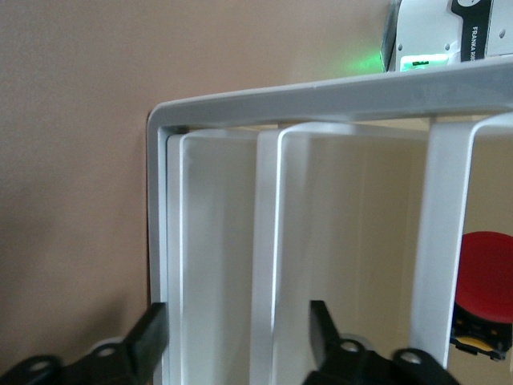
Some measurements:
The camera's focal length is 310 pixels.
L/R of the round red cap at (485, 276) w.r.t. gripper: right
the round red cap at (485, 276) offset above or below gripper aim (wrist camera): up 0.035 m
